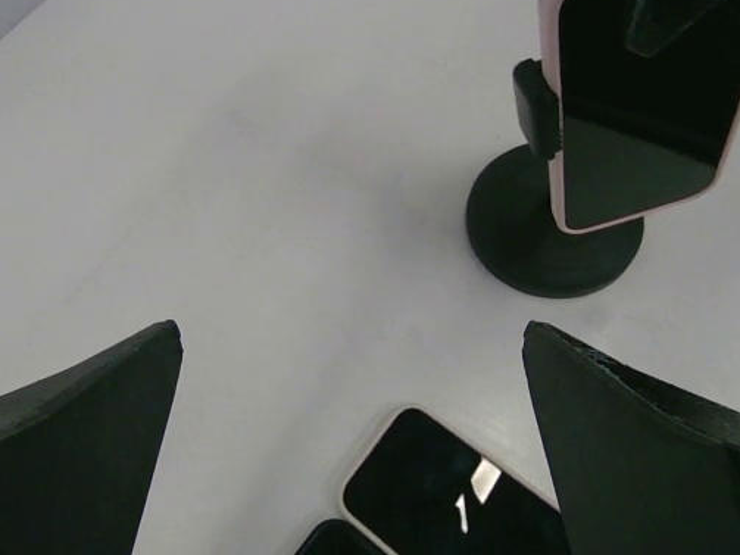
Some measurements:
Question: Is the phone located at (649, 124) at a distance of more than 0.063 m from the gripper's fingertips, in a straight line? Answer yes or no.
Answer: yes

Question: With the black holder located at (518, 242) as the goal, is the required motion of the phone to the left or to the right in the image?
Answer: left

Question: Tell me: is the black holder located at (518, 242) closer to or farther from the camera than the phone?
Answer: farther

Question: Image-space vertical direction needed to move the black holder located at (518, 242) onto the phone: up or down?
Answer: up

